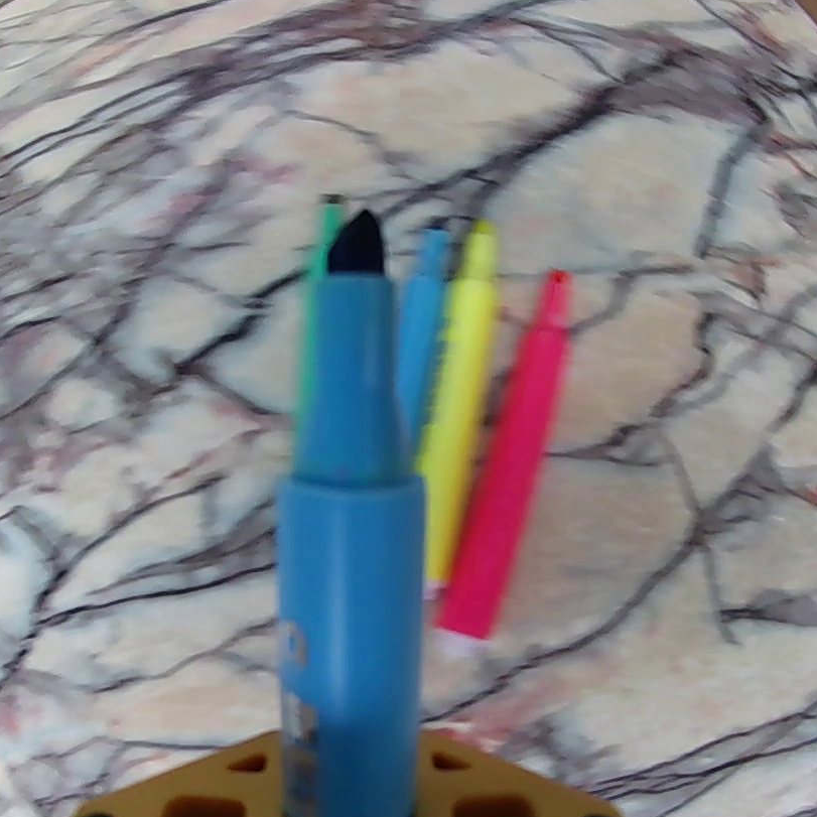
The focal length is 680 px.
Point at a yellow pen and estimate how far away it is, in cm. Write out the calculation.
Location: (449, 445)
Edge pixels: (433, 403), (483, 411)
Apparent size = sqrt((483 - 433)**2 + (411 - 403)**2) = 51 px
Actual size ~ 1.5 cm
Depth = focal length * actual size / apparent size = 680 * 1.5 / 51 = 20.0 cm
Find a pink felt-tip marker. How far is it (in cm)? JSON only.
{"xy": [508, 481], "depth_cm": 18.7}
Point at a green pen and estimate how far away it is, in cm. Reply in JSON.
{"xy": [328, 201], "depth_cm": 24.1}
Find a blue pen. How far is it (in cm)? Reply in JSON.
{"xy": [351, 506], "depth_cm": 5.5}
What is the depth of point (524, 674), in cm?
17.8
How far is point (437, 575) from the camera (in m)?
0.182
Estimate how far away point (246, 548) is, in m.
0.205
